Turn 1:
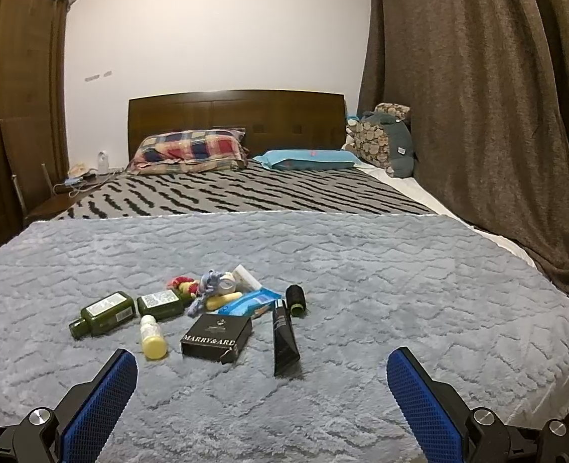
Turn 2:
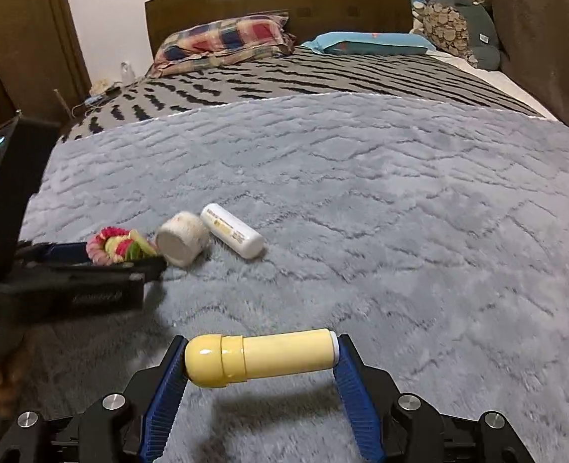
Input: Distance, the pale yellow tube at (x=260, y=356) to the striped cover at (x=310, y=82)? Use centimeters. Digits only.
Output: 72.3
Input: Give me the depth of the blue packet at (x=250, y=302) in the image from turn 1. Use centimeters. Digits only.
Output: 42.3
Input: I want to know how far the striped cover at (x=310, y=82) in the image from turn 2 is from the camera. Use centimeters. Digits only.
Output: 69.5
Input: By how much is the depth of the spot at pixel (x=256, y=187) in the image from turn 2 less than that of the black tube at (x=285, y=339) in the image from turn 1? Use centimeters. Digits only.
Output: 5.4
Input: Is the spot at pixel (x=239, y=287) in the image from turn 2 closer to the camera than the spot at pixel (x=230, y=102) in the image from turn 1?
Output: yes
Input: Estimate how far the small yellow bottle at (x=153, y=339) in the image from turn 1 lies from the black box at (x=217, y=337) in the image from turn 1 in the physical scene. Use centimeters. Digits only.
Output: 7.8
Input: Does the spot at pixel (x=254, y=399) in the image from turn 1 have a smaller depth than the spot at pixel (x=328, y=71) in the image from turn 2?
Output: yes
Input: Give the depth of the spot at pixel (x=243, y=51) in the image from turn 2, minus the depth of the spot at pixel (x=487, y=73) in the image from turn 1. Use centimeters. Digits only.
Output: 27.7
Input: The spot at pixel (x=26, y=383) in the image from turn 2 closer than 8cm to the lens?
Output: no
